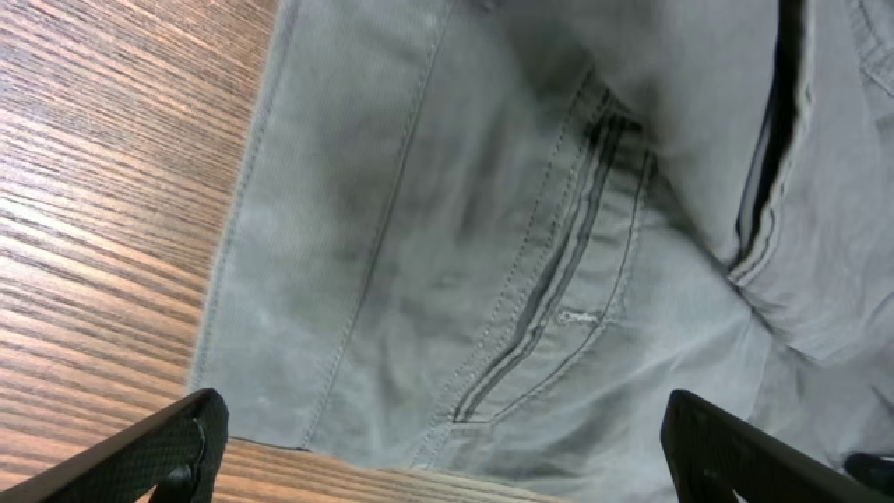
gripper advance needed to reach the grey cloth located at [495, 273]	8.3cm
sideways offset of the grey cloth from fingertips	1.9cm to the right
